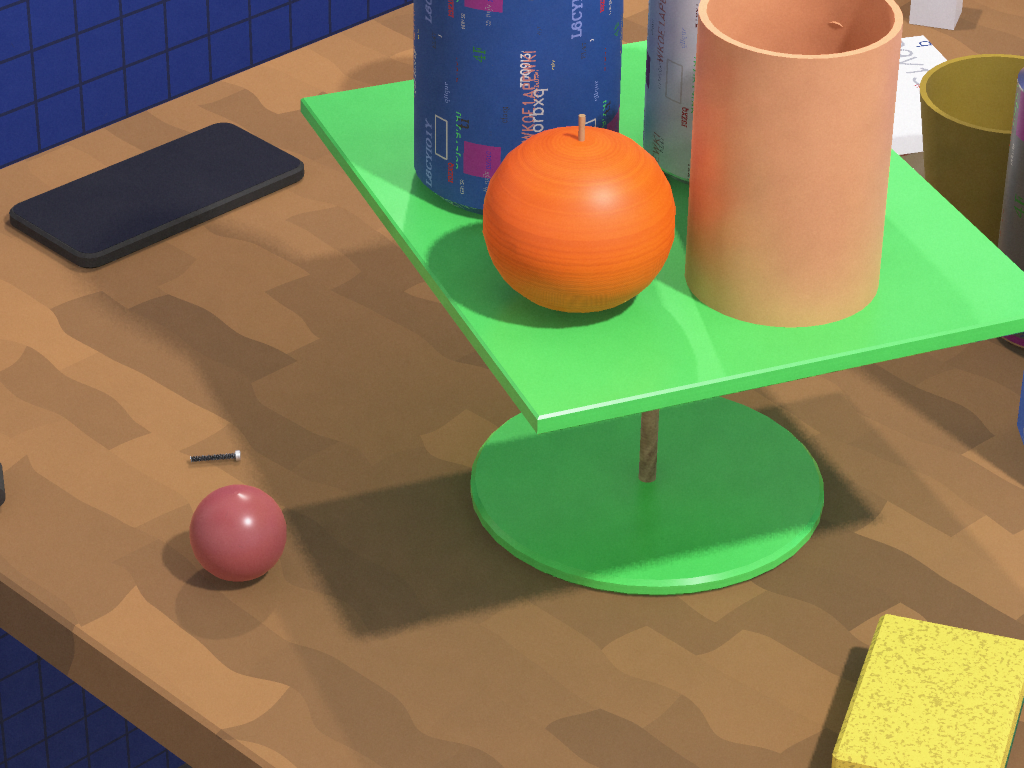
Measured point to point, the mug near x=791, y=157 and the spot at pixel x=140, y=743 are 1.1 m apart.
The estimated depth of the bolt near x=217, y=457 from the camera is 1.3 m.
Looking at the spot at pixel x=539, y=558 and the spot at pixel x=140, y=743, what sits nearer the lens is the spot at pixel x=539, y=558.
